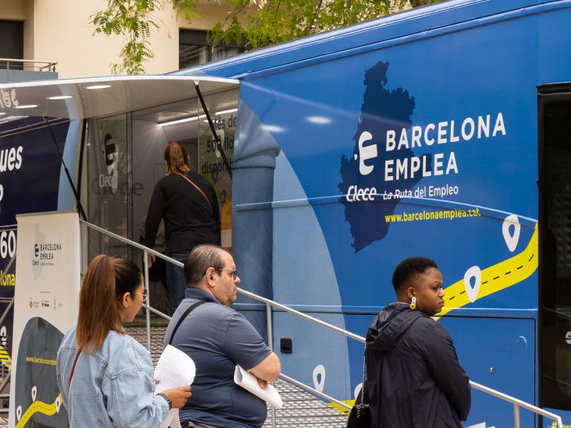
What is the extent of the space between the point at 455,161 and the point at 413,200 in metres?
0.48

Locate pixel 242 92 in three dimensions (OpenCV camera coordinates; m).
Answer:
(-0.33, -0.93, 11.88)

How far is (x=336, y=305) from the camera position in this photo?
1057cm

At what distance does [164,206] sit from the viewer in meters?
11.8

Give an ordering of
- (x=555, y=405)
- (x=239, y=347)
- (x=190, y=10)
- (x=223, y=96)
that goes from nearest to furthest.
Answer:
(x=239, y=347) < (x=555, y=405) < (x=223, y=96) < (x=190, y=10)

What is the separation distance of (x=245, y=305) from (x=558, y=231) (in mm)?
3341

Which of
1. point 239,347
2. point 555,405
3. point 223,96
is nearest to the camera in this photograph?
point 239,347

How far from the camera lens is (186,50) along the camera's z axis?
31.5m

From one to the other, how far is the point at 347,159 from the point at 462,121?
1.25 meters

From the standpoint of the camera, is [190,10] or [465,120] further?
[190,10]

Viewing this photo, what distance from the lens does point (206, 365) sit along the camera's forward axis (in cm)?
697

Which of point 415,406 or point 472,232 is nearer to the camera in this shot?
point 415,406

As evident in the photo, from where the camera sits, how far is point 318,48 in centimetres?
1094

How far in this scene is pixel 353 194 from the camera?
34.1 feet

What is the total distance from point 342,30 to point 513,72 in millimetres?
2097

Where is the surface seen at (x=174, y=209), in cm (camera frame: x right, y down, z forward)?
(-84, -4, 1175)

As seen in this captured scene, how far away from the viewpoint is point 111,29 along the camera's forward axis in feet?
57.9

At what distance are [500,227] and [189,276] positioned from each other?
2491 millimetres

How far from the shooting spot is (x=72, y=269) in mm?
12513

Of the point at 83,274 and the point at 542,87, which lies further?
the point at 83,274

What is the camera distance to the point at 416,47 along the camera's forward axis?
9887 mm

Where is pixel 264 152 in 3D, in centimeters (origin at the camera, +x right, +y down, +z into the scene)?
(-16, -45, 1152)

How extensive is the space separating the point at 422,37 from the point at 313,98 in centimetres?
133
